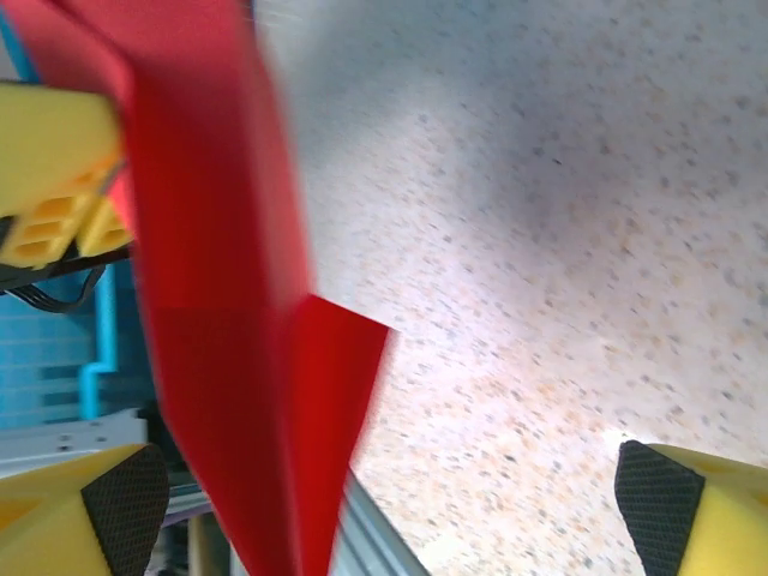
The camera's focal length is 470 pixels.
Question: Is the red sheet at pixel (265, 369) positioned less than 0.7 in from the arm's fingertips? Return a boolean.
Answer: false

